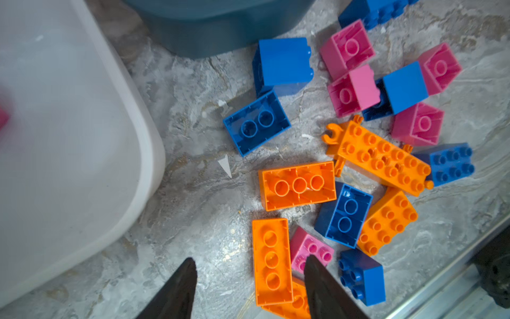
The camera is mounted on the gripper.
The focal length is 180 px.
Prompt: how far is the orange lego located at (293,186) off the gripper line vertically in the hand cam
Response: In the end effector frame, the vertical misalignment between the approach axis and the orange lego located at (293,186) is 3 mm up.

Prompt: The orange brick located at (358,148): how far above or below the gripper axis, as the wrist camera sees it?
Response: To bring the jaws onto the orange brick located at (358,148) vertically in the wrist view, the gripper should travel 27 mm up.

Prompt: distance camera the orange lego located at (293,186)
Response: In this image, the depth of the orange lego located at (293,186) is roughly 152 mm.

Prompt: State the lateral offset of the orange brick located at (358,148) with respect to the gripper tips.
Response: The lateral shift required before the jaws line up with the orange brick located at (358,148) is 102 mm right.

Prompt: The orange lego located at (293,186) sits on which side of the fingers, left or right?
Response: To bring the tool in line with the orange lego located at (293,186), nudge it right.

